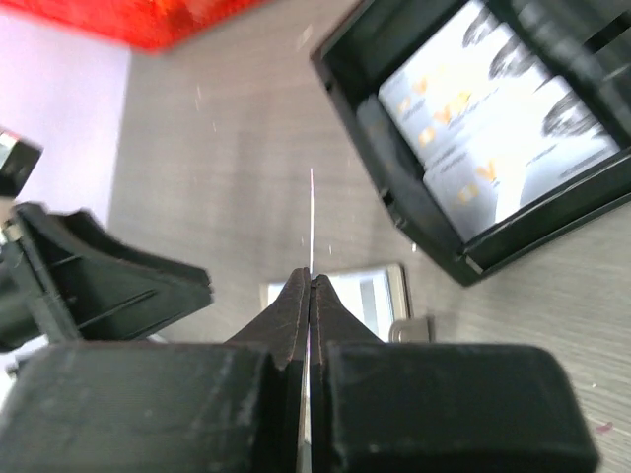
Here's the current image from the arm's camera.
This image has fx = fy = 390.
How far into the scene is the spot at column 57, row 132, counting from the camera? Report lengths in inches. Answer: Roughly 25.0 in
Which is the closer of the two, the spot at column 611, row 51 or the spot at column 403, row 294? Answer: The spot at column 611, row 51
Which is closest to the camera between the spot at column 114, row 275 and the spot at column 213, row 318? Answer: The spot at column 114, row 275
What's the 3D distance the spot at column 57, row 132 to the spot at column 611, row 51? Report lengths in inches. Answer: Roughly 29.1 in
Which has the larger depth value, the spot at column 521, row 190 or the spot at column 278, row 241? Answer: The spot at column 278, row 241
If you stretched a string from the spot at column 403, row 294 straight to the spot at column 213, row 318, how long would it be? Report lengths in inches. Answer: Roughly 9.7 in
